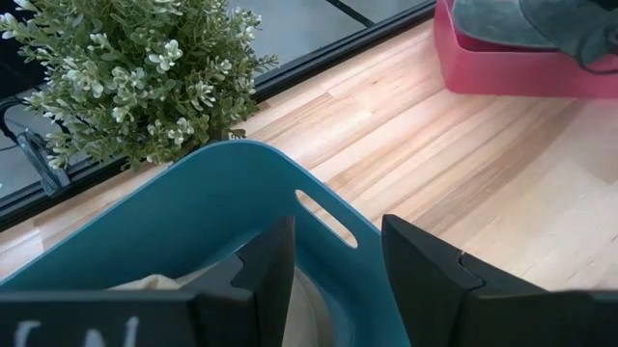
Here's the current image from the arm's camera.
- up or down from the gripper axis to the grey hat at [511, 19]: up
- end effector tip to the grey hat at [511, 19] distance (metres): 0.41
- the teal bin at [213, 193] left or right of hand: left
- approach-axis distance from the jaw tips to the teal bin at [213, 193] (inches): 5
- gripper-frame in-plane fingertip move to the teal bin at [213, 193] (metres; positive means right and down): -0.09, 0.04
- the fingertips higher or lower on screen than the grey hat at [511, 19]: lower
